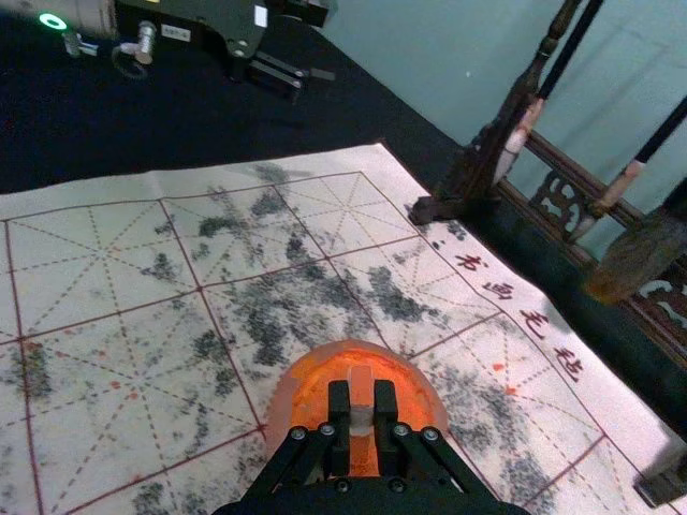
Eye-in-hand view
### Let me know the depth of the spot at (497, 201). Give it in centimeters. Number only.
42.4

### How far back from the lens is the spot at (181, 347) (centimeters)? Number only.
24.8

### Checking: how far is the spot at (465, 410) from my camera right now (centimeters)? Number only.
26.0

